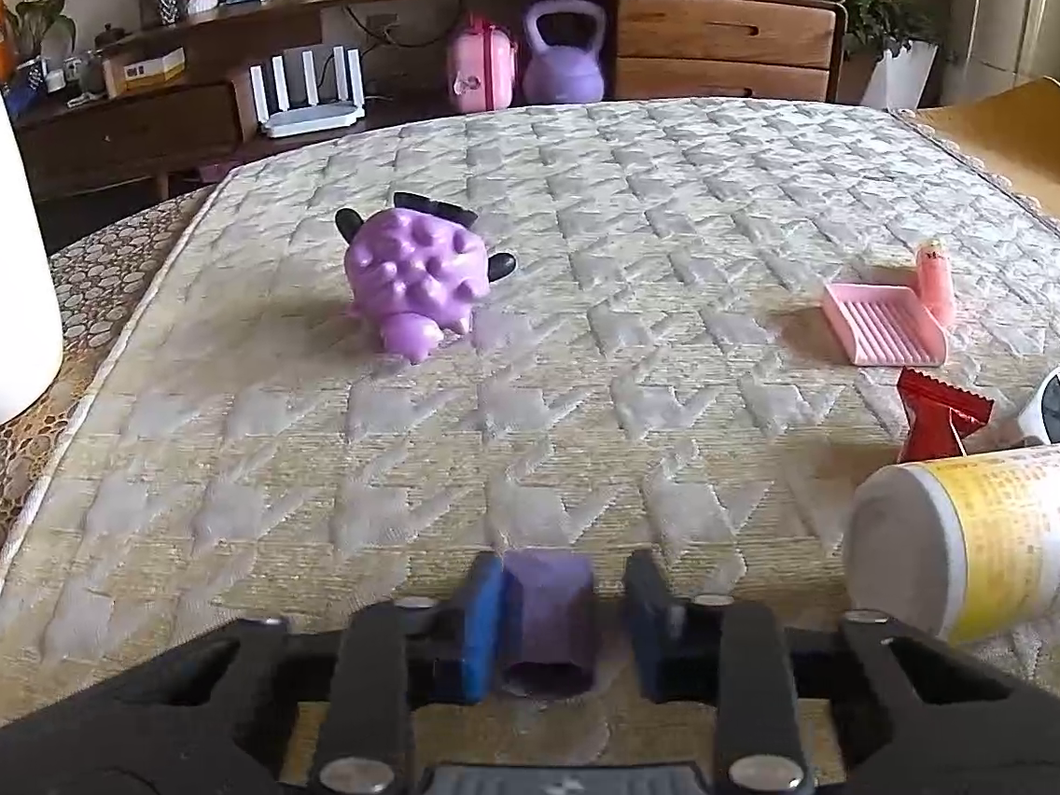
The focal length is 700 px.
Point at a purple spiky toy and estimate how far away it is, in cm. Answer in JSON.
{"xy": [413, 276], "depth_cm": 22.5}
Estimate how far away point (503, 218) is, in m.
0.330
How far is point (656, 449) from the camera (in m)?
0.209
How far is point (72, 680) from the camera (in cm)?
13.8
